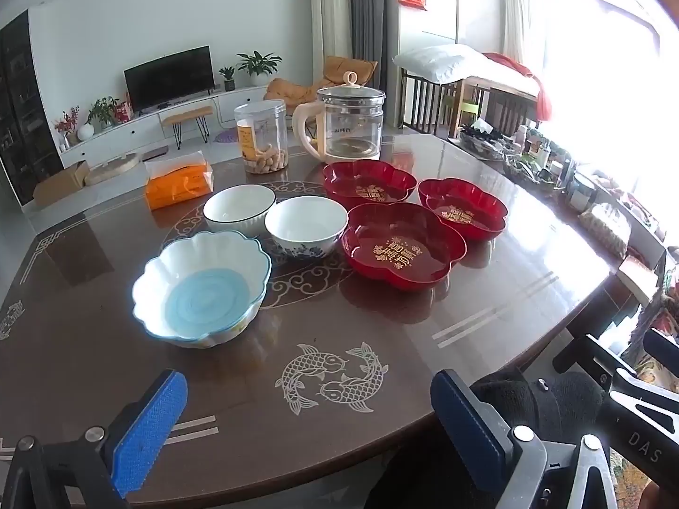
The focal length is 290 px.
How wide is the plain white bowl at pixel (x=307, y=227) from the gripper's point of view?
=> 10.9cm
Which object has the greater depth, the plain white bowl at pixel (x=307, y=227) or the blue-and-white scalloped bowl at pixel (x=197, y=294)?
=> the plain white bowl
